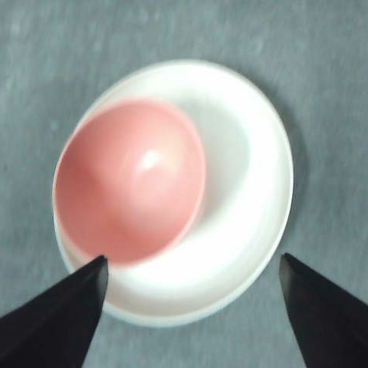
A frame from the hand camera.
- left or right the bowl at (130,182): left
